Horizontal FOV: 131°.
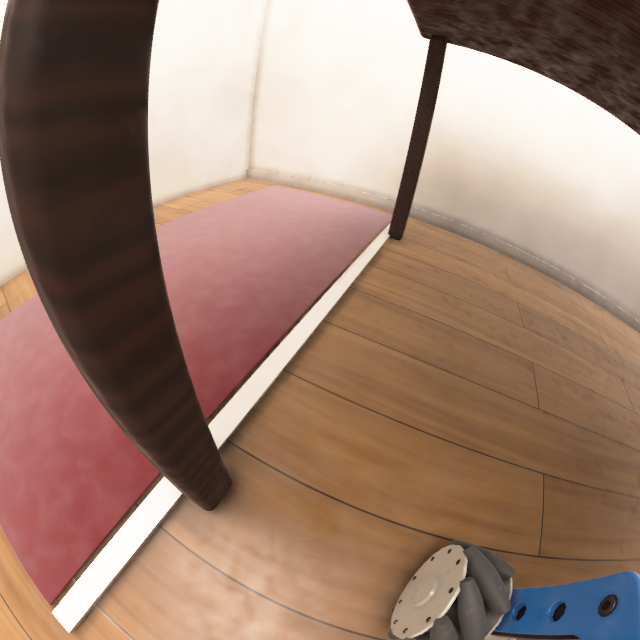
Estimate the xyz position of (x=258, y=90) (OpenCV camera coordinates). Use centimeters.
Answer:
(-31.7, -118.3, 108.0)

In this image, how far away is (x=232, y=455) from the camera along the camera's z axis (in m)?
0.299

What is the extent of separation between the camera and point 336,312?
54.2cm

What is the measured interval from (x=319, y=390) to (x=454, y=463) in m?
0.222

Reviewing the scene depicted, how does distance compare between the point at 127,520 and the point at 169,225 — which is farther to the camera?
the point at 169,225

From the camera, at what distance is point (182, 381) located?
13.3 cm

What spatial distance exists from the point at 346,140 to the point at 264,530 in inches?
53.42

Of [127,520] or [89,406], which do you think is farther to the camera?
[89,406]

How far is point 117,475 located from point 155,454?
0.209 m

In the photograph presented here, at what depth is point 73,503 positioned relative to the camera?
0.613 ft

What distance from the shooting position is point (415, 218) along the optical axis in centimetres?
114.5

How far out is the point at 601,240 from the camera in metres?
0.756

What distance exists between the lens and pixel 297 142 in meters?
1.184

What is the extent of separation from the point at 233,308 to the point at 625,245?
1.590 meters

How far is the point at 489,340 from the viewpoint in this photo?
0.539 m

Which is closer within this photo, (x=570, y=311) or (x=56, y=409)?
(x=56, y=409)

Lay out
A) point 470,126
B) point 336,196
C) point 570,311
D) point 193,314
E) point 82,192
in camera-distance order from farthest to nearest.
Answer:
point 336,196 → point 470,126 → point 570,311 → point 193,314 → point 82,192

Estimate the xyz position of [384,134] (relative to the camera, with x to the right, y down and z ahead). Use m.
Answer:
(0.279, -0.802, 1.005)

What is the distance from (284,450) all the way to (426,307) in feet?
1.455

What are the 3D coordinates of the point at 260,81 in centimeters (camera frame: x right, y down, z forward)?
(-30.5, -122.1, 104.5)

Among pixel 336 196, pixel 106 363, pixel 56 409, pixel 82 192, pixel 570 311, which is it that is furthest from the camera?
pixel 336 196

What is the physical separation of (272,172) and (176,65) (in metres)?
0.766

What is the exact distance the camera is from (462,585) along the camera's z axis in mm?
121
